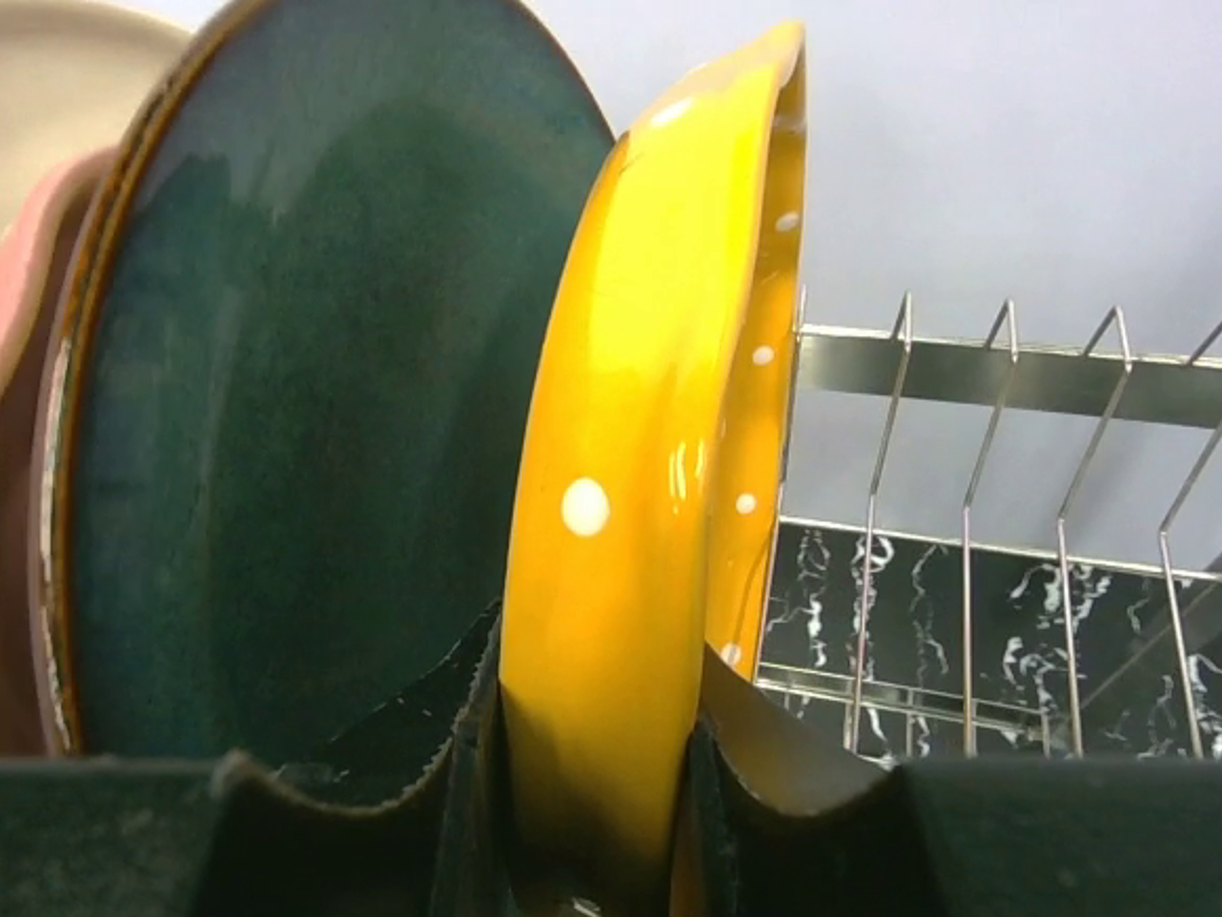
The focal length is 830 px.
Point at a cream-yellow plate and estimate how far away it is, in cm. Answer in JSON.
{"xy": [648, 493], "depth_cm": 8.8}
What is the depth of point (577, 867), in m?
0.10
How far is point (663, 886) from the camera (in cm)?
9.6
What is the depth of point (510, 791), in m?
0.11
